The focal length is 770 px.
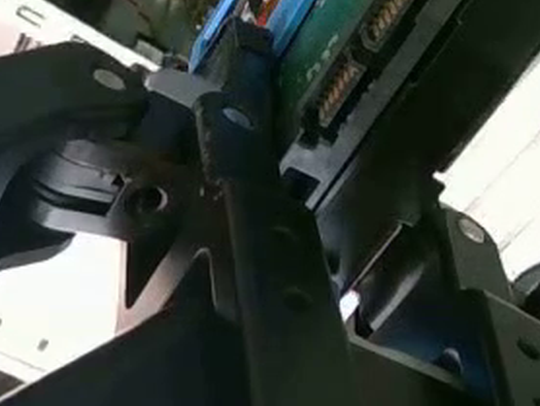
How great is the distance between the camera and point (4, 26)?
46.2 cm

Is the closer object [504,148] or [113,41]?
[113,41]

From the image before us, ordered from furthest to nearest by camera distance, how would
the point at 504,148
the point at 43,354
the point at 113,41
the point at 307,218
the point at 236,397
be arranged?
the point at 43,354 > the point at 504,148 > the point at 113,41 > the point at 307,218 > the point at 236,397

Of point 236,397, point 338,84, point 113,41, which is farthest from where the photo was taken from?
point 113,41

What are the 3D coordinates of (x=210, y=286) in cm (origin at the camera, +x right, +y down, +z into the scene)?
(-0.7, 0.9, 8.8)

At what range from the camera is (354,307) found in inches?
5.17

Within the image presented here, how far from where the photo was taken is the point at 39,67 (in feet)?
0.34

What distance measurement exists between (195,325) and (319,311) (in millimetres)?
13

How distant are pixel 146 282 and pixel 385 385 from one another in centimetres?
3.7

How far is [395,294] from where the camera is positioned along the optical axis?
12.7 cm

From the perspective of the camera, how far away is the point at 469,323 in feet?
0.33

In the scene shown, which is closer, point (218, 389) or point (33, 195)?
point (218, 389)

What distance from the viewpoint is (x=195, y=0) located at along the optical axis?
405 millimetres

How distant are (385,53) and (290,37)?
0.03m

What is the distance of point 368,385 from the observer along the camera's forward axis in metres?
0.09

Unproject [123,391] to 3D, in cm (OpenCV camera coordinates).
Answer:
(-1.4, 1.7, 7.2)

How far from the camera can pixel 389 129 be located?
127 mm

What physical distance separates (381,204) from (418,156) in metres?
0.01

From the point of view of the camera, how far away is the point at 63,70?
10.7 centimetres

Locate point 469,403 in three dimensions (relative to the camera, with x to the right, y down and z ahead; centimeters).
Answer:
(2.3, 2.3, 9.2)

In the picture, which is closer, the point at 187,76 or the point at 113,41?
the point at 187,76

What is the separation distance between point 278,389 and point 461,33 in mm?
70
